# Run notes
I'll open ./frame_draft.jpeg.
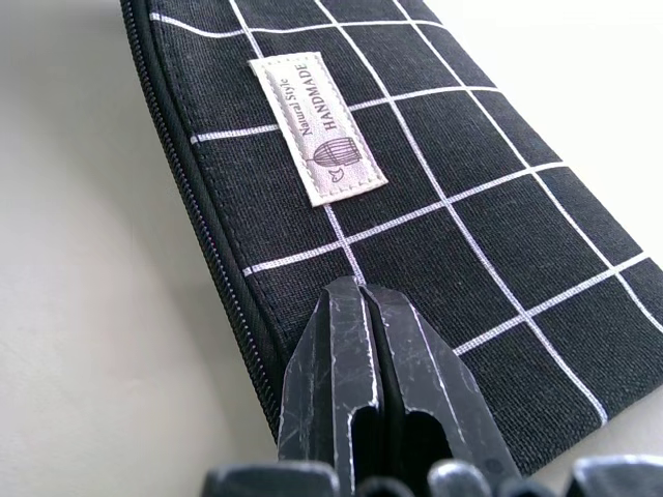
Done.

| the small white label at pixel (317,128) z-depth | 12.2 centimetres |
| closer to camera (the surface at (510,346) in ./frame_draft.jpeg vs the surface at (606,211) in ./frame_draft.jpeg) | The surface at (510,346) in ./frame_draft.jpeg |
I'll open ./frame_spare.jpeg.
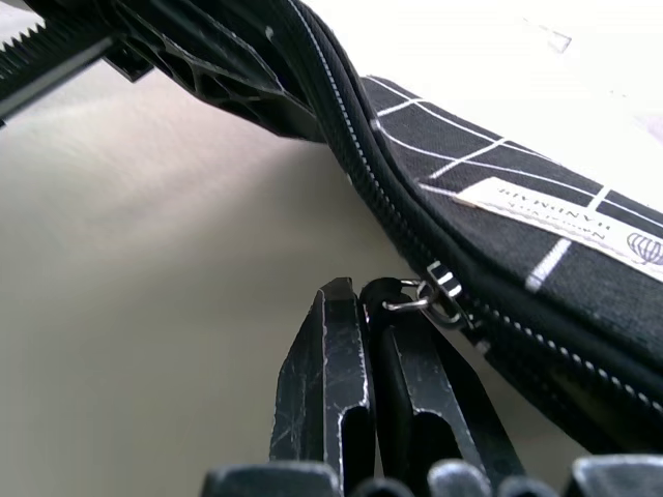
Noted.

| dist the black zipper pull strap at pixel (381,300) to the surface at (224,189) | 10.0 centimetres |
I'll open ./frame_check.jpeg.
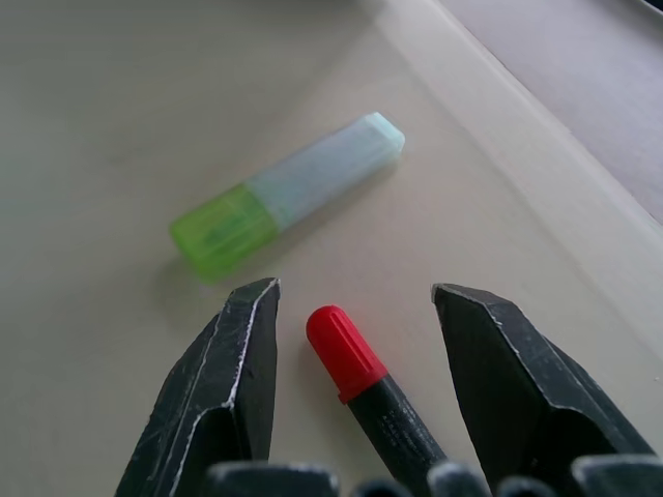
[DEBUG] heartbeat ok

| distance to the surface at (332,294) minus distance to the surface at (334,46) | -5.9 centimetres |
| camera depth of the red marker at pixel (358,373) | 12.9 centimetres |
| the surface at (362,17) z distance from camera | 21.9 centimetres |
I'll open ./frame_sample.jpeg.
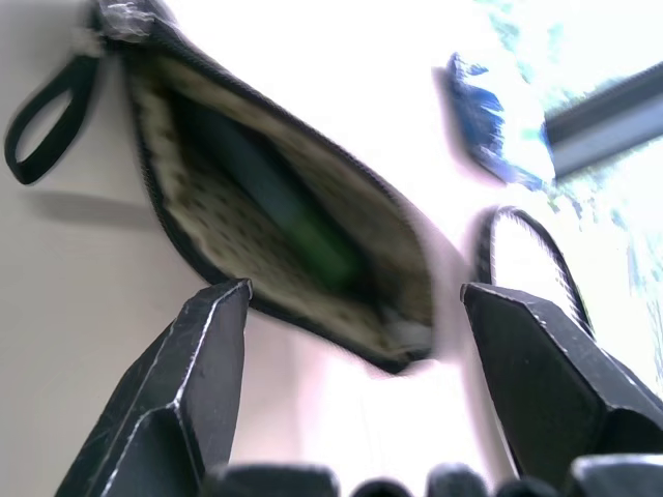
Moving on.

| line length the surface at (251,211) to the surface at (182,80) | 5.4 centimetres |
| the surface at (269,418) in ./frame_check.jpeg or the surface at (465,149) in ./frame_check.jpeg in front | The surface at (269,418) in ./frame_check.jpeg |
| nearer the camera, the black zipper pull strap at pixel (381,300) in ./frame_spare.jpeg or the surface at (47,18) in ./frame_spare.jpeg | The black zipper pull strap at pixel (381,300) in ./frame_spare.jpeg |
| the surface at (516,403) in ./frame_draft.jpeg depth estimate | 9.5 centimetres |
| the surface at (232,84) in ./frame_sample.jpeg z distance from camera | 10.8 centimetres |
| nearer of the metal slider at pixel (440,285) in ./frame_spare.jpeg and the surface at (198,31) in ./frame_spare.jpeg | The metal slider at pixel (440,285) in ./frame_spare.jpeg |
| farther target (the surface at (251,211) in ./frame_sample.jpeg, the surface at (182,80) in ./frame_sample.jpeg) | The surface at (251,211) in ./frame_sample.jpeg |
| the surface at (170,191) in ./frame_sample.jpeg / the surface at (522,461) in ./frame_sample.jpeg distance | 12.4 centimetres |
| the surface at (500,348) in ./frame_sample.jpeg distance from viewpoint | 8.4 centimetres |
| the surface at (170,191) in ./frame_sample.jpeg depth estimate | 13.7 centimetres |
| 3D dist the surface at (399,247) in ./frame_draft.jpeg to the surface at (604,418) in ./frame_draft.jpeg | 6.3 centimetres |
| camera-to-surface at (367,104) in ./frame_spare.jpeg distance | 7.9 centimetres |
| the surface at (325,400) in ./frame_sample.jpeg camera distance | 17.7 centimetres |
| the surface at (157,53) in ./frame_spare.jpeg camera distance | 10.4 centimetres |
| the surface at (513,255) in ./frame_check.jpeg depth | 16.5 centimetres |
